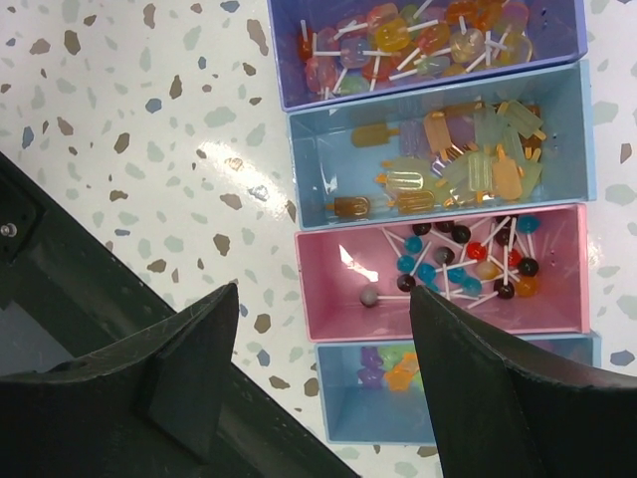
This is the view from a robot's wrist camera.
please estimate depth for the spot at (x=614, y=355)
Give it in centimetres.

Estimated at 28.9 cm.

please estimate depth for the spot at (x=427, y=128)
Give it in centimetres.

Estimated at 27.7 cm.

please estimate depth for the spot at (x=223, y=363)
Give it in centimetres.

Estimated at 12.6 cm.

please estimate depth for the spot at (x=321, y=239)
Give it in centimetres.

Estimated at 31.0 cm.

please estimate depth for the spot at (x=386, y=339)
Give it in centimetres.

Estimated at 24.8 cm.

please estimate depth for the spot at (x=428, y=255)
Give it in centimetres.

Estimated at 29.7 cm.

